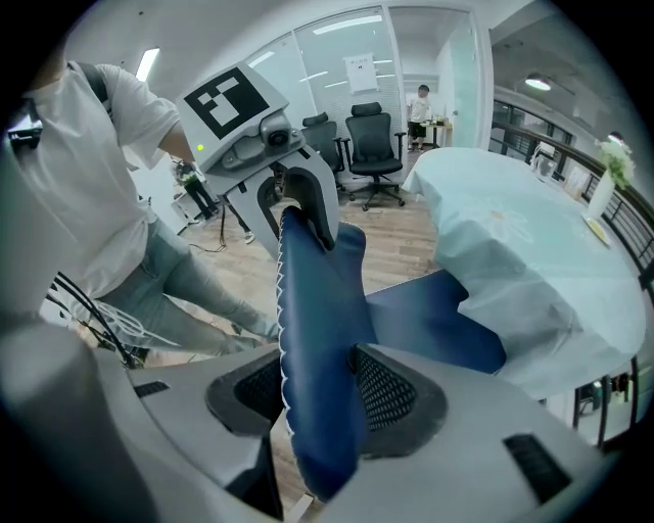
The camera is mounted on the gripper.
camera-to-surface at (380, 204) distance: 165.6 cm.
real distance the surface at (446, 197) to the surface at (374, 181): 157.2 cm.
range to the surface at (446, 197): 24.8 cm.
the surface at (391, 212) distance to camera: 151.3 cm.
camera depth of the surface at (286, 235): 13.0 cm.
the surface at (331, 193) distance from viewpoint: 14.9 cm.
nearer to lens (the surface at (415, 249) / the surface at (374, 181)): The surface at (415, 249).
